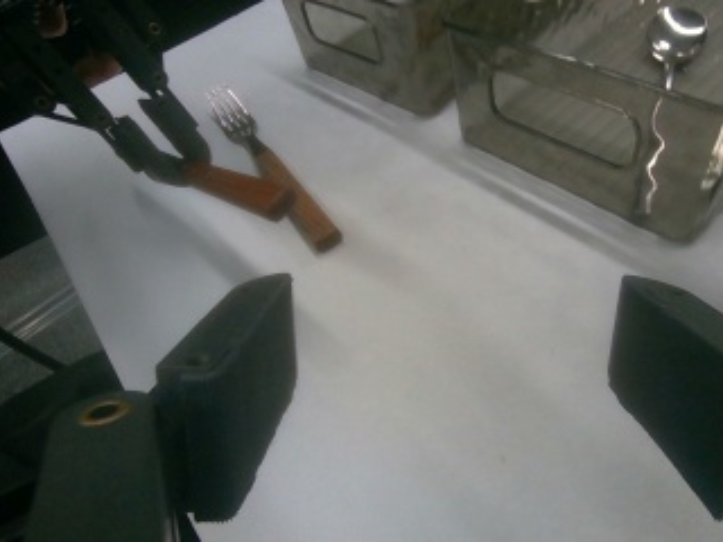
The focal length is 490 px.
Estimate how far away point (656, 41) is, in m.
0.31
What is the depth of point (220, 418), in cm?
6.5
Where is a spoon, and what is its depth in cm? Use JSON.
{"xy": [678, 25], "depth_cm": 30.6}
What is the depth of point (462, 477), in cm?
18.7
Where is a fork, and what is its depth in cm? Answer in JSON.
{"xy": [233, 118], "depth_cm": 37.2}
